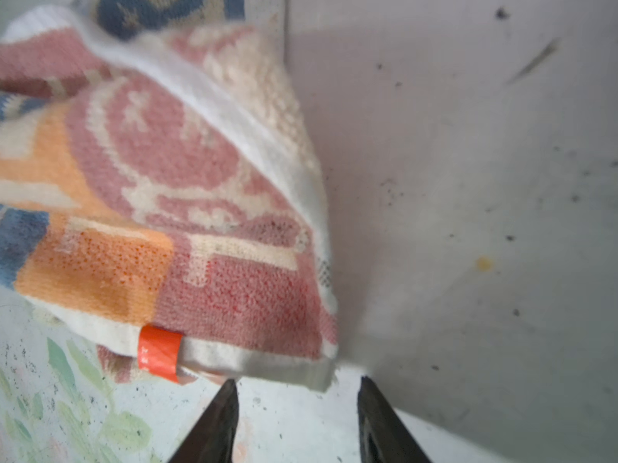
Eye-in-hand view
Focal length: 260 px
the point at x=296, y=406 depth value: 11.1 cm
range to the orange tag at x=158, y=352: 8.8 cm
depth of the point at x=577, y=416: 7.4 cm
distance from camera to the point at x=284, y=22: 9.1 cm
the point at x=530, y=117 depth (from camera): 7.1 cm
